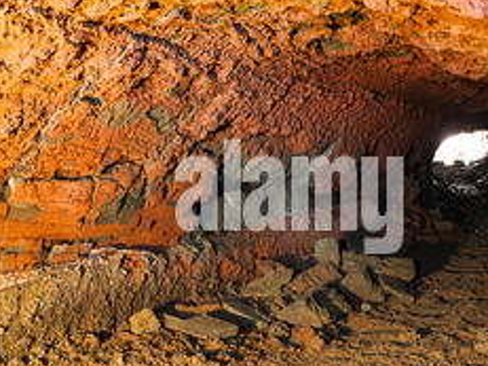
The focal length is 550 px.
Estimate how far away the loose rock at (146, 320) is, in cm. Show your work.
Edge pixels: (128, 323), (161, 323)
True span ≈ 21.2 cm
Span in the image = 161 - 128 = 33 px
Distance from the camera = focal length · true span / span in the image = 550 · 21.2 / 33 = 353.3 cm
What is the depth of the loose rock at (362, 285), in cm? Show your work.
Edge pixels: (346, 272), (383, 301)
True span ≈ 40.4 cm
Span in the image = √((383 - 346)² + (301 - 272)²) = 47 px
Distance from the camera = focal length · true span / span in the image = 550 · 40.4 / 47 = 472.8 cm
